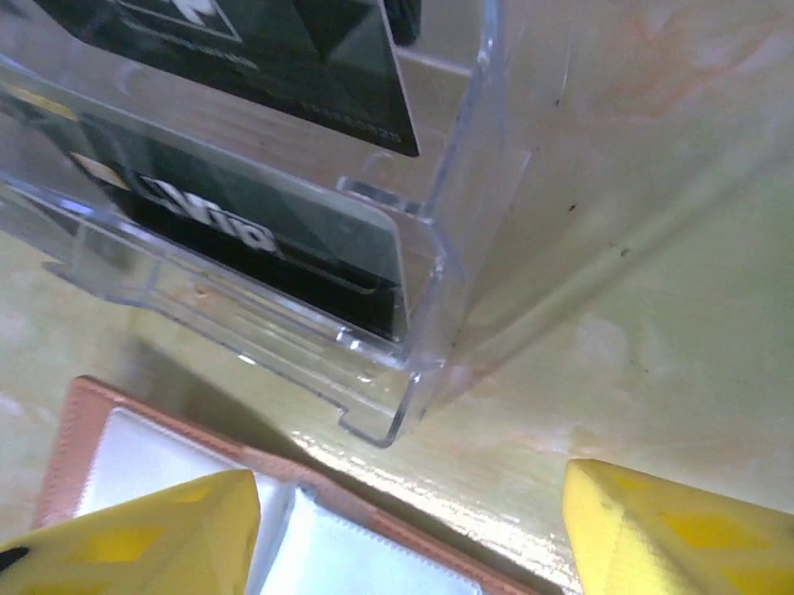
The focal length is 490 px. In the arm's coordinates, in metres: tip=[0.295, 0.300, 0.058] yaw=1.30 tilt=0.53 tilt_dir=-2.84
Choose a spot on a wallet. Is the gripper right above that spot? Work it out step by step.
Wallet: pixel (326, 542)
Where the gripper would land: (455, 429)
Gap right in the image ≈ -0.037 m
Gap up in the image ≈ -0.033 m
Image right, in the arm's axes = (cos(yaw), sin(yaw)) = (cos(1.30), sin(1.30)) = (0.267, 0.964)
Image up, in the arm's axes = (-sin(yaw), cos(yaw)) = (-0.964, 0.267)
Move = gap right * image right + gap up * image up = -0.037 * (0.267, 0.964) + (-0.033) * (-0.964, 0.267) = (0.022, -0.044) m
Goal = tip + move = (0.295, 0.300) + (0.022, -0.044) = (0.317, 0.256) m
Distance to move = sqrt(0.022^2 + (-0.044)^2) = 0.049 m
Lined up (within 0.02 m)? 0.049 >= 0.02, so no
